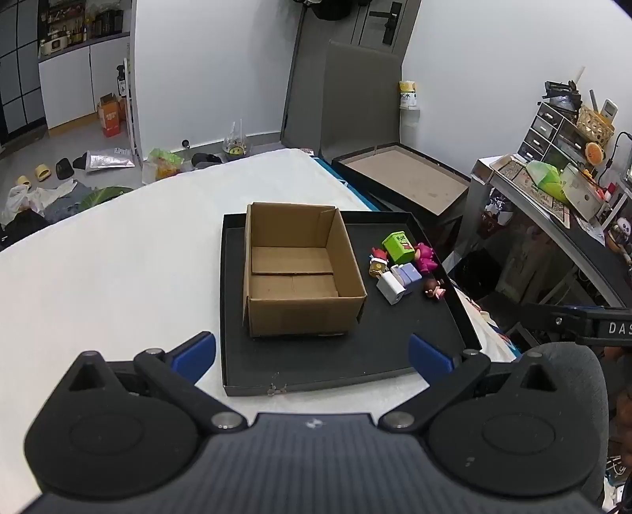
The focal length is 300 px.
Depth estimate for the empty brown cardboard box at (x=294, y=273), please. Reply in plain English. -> Its depth is about 0.524 m.
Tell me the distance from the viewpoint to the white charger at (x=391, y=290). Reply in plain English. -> It's 0.507 m away.
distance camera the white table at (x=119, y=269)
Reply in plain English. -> 0.474 m, roughly.
